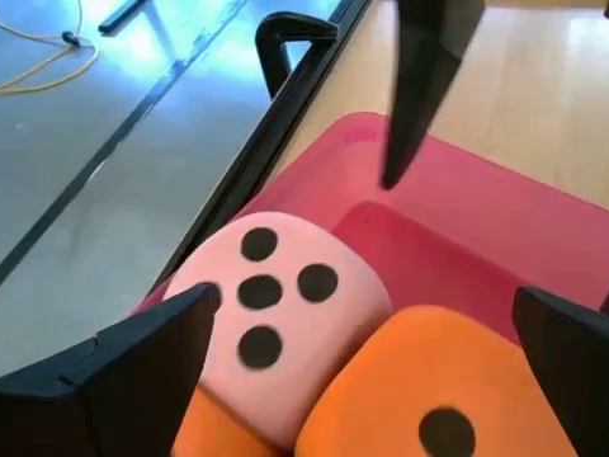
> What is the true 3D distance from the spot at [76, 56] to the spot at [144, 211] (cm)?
I get 127.0 cm.
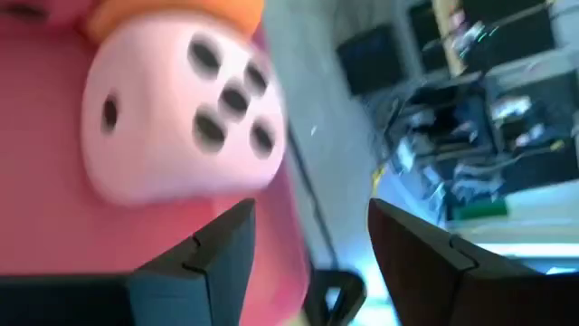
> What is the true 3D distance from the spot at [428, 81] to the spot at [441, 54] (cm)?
I get 23.9 cm.
